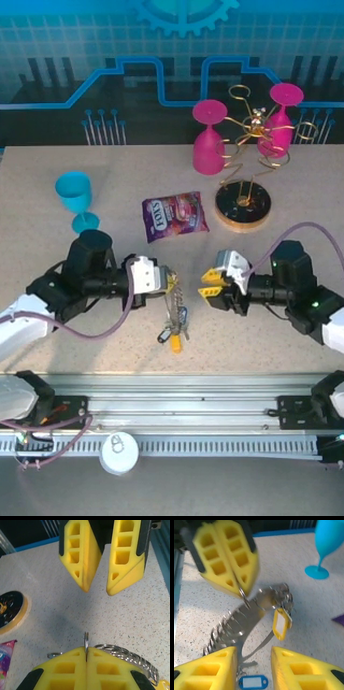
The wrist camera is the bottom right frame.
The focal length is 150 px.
fingertip line-up move for the blue tag at (251, 683): left 2 mm, down 167 mm
fingers to the blue tag at (251, 683) forward along the gripper's pointing direction: 96 mm
